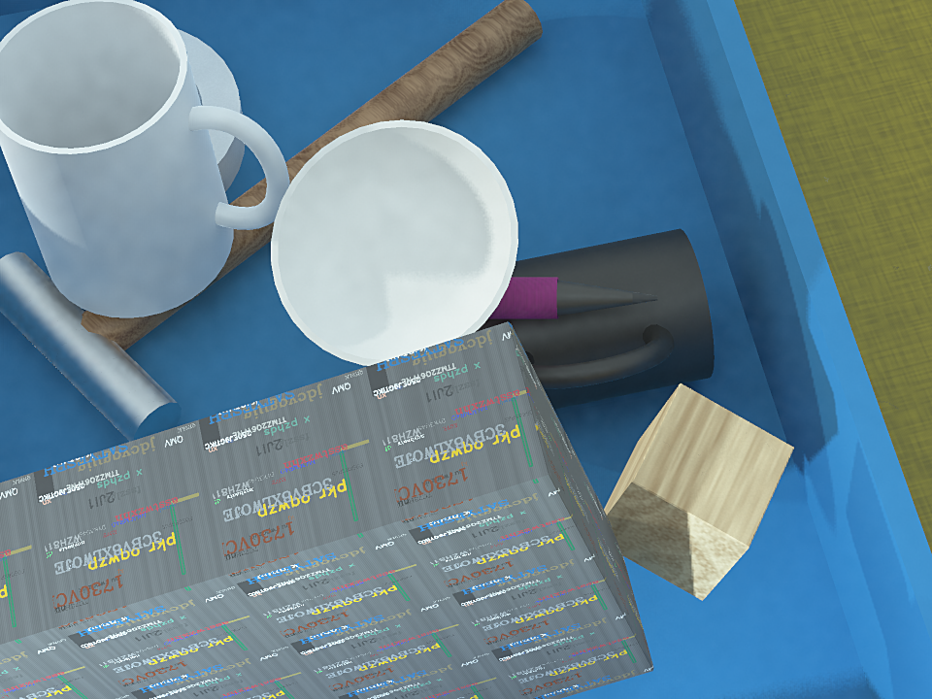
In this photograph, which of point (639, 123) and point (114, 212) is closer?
point (114, 212)

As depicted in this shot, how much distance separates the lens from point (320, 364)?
44.89 inches

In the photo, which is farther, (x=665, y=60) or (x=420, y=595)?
(x=665, y=60)

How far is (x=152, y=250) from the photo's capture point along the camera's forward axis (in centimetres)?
108.7

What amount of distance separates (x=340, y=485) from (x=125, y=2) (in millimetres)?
335

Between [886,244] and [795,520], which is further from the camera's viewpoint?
[886,244]

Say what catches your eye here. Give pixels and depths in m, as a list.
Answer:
- bowl (393, 241): 1.061 m
- block (695, 491): 0.956 m

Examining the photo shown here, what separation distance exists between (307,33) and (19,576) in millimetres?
475

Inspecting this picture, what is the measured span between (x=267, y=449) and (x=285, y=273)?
232 millimetres

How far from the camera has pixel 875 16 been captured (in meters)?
1.240

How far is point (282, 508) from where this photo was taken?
2.685 ft

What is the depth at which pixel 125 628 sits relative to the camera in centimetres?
83.2

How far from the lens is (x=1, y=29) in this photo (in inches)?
49.16

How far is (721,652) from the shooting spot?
1.059 metres

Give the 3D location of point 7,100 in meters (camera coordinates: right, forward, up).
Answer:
(-0.195, 1.078, 0.106)

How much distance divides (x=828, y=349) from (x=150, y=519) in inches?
11.99

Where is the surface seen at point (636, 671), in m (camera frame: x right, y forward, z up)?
(0.065, 0.966, -0.123)

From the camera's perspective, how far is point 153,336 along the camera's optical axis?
1.151 meters
